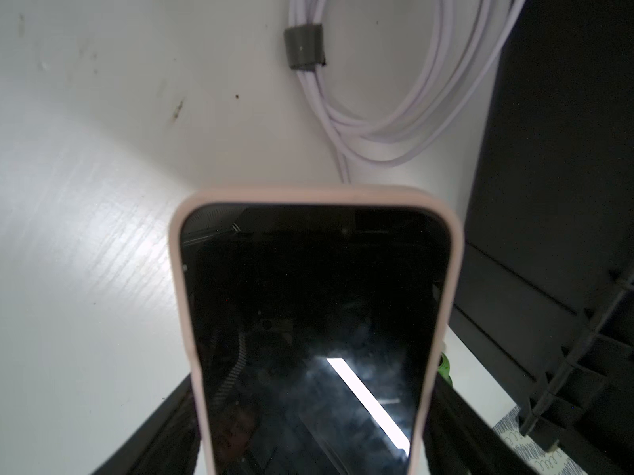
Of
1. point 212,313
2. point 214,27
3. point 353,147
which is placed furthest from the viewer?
point 353,147

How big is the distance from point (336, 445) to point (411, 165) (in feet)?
0.478

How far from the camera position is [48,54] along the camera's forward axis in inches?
3.46

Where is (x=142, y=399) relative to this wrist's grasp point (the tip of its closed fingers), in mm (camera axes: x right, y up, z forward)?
(-113, -50, 78)

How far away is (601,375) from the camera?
150 mm

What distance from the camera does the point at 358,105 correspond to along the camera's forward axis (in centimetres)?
13.9

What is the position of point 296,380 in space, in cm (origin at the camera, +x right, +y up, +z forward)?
(-0.6, -4.1, 8.1)

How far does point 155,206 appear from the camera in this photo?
0.404 ft

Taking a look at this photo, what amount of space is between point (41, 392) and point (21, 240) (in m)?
0.091

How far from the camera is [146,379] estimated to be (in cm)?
16.8

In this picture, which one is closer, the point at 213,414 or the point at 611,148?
the point at 213,414

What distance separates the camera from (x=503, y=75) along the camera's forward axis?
0.159 m

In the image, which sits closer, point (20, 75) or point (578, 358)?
point (20, 75)

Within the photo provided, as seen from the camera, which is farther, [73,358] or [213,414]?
[73,358]

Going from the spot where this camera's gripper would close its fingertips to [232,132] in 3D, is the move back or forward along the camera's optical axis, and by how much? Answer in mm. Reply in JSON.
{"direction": "forward", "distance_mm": 25}

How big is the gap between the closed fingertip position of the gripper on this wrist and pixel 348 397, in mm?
18

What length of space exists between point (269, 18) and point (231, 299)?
10.6 centimetres

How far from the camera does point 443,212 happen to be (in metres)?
0.062

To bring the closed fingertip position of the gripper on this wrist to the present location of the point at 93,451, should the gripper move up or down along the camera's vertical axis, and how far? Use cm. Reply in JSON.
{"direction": "down", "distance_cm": 8.7}

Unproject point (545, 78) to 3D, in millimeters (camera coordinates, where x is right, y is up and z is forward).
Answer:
(118, 77, 138)

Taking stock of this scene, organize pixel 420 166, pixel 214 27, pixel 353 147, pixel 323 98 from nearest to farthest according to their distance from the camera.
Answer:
pixel 214 27, pixel 323 98, pixel 353 147, pixel 420 166

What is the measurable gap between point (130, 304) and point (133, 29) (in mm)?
119

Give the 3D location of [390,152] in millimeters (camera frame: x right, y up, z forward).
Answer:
(44, 48, 160)

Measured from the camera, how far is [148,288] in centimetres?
14.1

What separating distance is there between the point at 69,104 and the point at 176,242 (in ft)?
0.260

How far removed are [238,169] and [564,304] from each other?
0.197 meters

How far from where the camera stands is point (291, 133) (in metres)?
0.132
